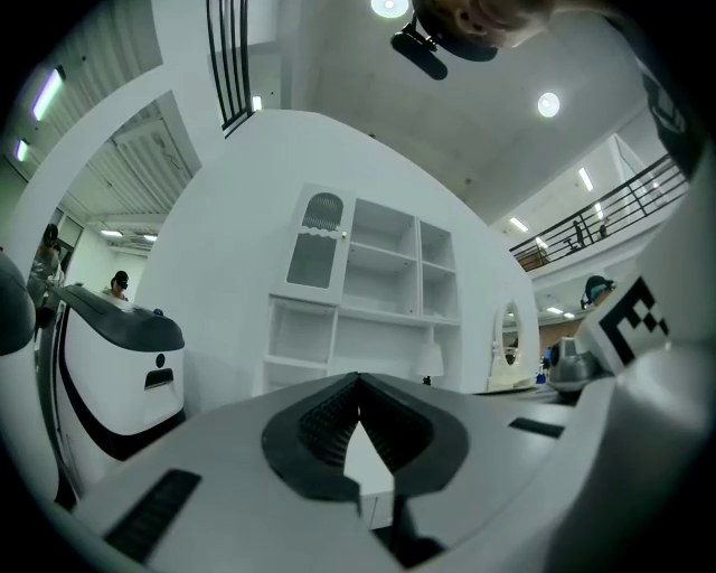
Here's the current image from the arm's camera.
(1) Tell me how far into the scene pixel <354, 325> sits, measured from the camera.
[A] 0.94 meters
[B] 3.79 meters
[C] 2.39 meters
[D] 1.50 meters
Solution: A
(2) Tell me how far into the scene pixel <311, 228> sits, measured from the camera.
[A] 3.51 meters
[B] 1.27 meters
[C] 2.11 meters
[D] 0.76 meters
Solution: D
(3) Tell me how far into the scene pixel <288, 379> sits, measured from the camera.
[A] 1.63 meters
[B] 0.76 meters
[C] 0.35 meters
Solution: B
